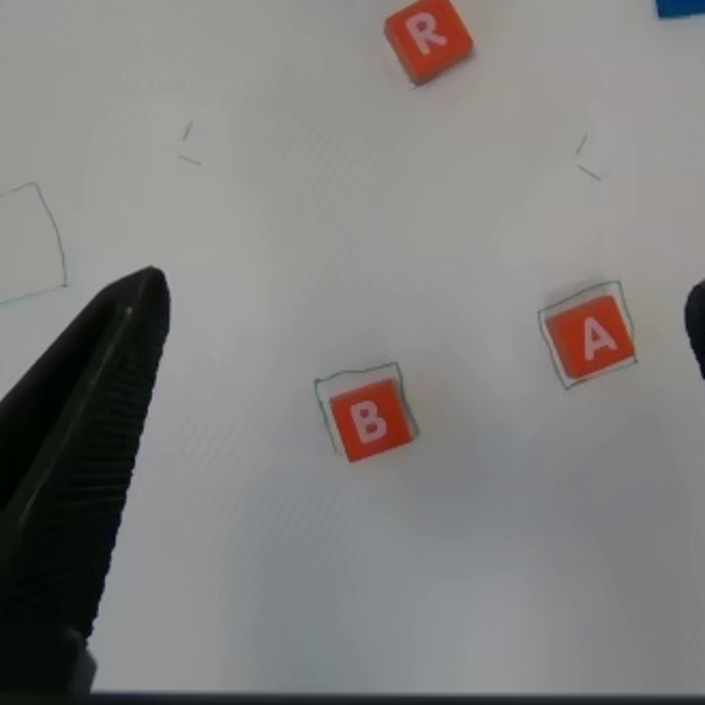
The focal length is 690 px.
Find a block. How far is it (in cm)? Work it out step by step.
Location: (427, 33)
Edges: (410, 4), (447, 70)
Apparent size = √((447 − 410)² + (70 − 4)²) = 76 px
True size ≈ 3.3 cm
Depth = focal length × true size ÷ apparent size = 690 × 3.3 ÷ 76 = 30.0 cm
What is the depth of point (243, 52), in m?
0.321
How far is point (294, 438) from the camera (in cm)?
31.9
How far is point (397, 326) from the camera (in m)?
0.322
